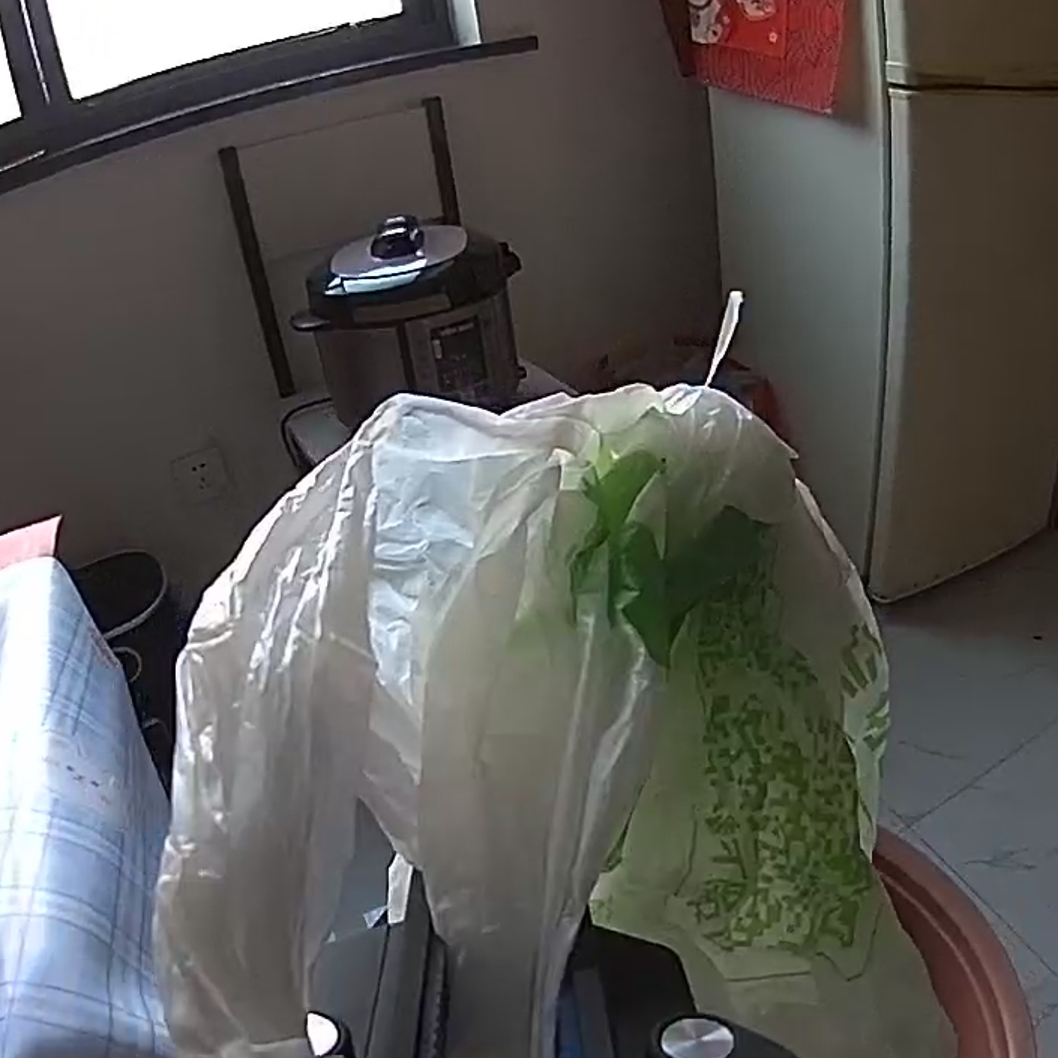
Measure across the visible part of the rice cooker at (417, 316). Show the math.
True size ≈ 27.8 cm
Edge pixels: (295, 330), (507, 306)
Apparent size = sqrt((507 - 295)^2 + (330 - 306)^2) = 213 px
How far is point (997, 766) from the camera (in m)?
1.182
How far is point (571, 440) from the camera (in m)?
0.113
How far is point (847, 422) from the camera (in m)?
1.354
